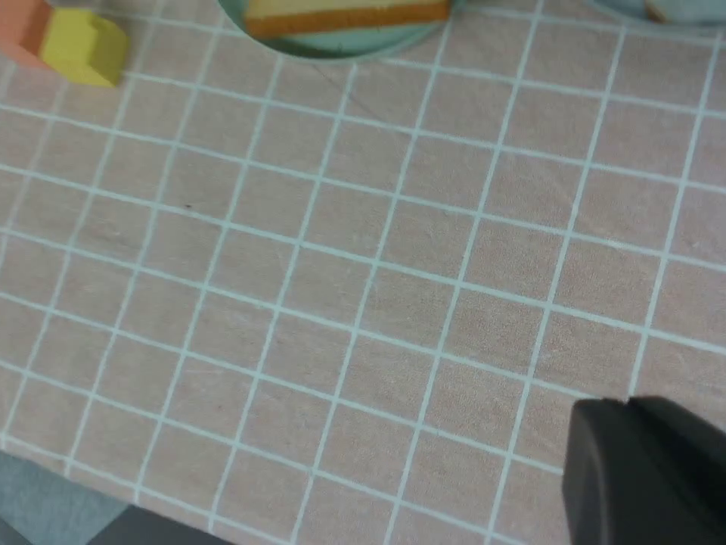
Tell me the distance from the viewpoint to the spot at column 187, row 402.

~394 mm

Between the spot at column 242, row 27 and the spot at column 318, row 284, what's the distance?

~167 mm

Could you check which is nearer to the camera, the spot at column 509, row 475 or the spot at column 242, row 27?

The spot at column 509, row 475

